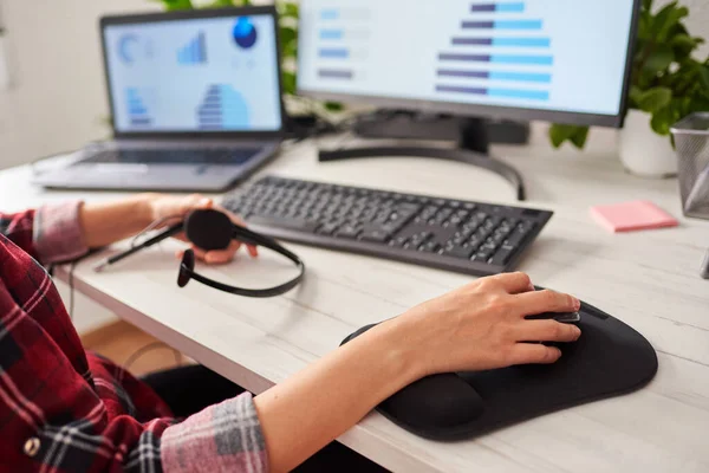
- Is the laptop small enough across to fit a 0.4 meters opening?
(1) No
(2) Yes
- 2
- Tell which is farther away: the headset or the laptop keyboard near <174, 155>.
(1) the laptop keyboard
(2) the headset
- 1
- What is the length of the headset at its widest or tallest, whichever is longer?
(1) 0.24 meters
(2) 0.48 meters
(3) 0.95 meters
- 1
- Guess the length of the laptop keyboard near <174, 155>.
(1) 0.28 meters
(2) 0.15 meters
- 1
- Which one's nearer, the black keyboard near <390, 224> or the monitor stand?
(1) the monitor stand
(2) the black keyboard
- 2
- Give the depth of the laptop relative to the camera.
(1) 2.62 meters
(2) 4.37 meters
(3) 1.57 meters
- 3
